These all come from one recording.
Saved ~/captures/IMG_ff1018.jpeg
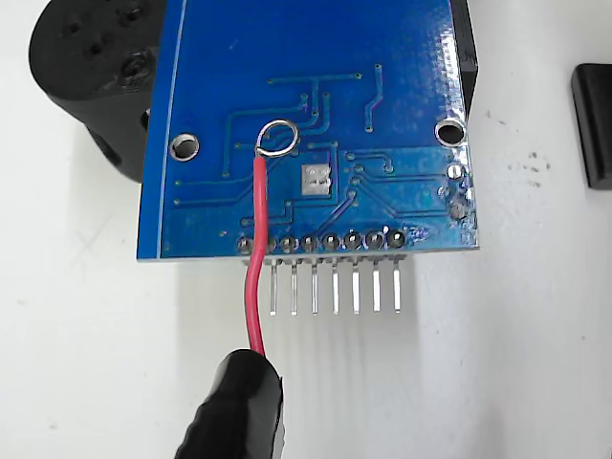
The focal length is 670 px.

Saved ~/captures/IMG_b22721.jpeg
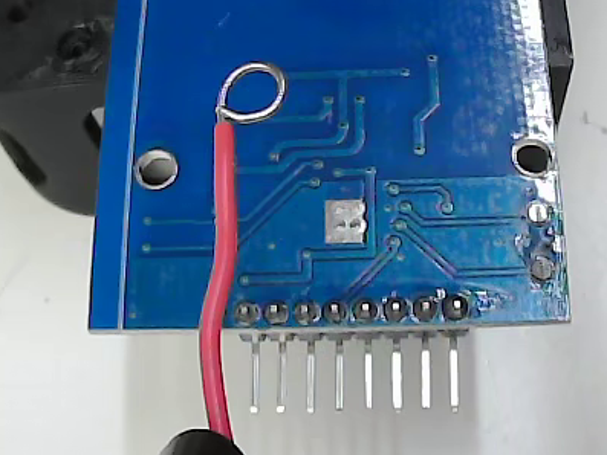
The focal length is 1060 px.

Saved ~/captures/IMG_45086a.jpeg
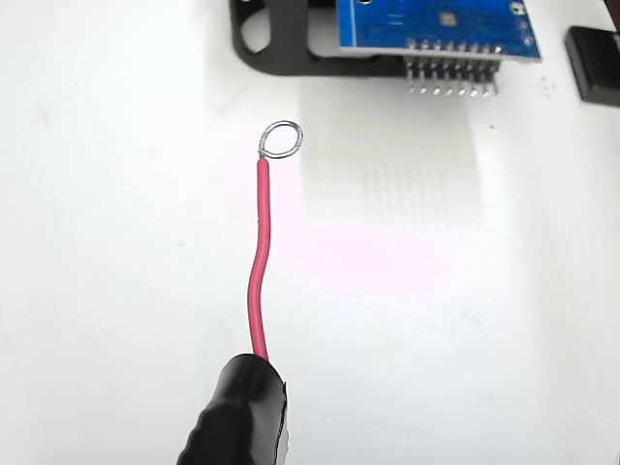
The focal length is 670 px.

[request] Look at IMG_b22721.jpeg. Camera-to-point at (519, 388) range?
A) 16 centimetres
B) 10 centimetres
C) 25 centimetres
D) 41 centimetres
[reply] C
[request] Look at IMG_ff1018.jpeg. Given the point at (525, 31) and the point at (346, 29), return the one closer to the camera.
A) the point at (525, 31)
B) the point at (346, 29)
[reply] B
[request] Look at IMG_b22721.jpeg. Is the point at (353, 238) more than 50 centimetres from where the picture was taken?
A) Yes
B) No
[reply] B
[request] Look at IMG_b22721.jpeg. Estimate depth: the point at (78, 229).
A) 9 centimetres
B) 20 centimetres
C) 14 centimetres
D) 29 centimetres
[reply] D
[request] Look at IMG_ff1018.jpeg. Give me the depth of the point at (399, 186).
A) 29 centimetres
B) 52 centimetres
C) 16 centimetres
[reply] C
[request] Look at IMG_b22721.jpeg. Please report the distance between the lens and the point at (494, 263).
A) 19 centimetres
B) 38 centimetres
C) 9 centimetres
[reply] A
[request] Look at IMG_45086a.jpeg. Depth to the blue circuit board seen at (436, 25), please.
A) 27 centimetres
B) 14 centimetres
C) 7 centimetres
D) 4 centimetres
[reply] A
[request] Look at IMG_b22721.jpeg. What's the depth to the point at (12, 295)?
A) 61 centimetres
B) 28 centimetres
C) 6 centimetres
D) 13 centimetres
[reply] B
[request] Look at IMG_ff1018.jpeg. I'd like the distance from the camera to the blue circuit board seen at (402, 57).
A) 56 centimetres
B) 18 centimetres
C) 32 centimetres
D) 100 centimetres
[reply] B
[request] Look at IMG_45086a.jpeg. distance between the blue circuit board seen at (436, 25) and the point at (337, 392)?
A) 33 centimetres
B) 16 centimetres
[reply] B
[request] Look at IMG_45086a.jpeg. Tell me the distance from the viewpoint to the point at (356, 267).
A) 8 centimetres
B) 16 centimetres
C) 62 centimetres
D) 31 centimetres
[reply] D
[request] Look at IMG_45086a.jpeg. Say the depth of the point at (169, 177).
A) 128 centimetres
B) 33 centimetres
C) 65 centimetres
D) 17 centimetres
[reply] B
